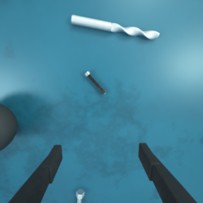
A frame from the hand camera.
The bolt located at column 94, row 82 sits 17.2 centimeters from the camera.
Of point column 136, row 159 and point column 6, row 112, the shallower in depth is point column 6, row 112.
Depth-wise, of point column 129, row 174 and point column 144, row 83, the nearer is point column 144, row 83.
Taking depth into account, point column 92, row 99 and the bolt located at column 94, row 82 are 2.6 centimeters apart.
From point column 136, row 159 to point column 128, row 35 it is 19.0 centimeters.
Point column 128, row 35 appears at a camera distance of 16.5 centimeters.
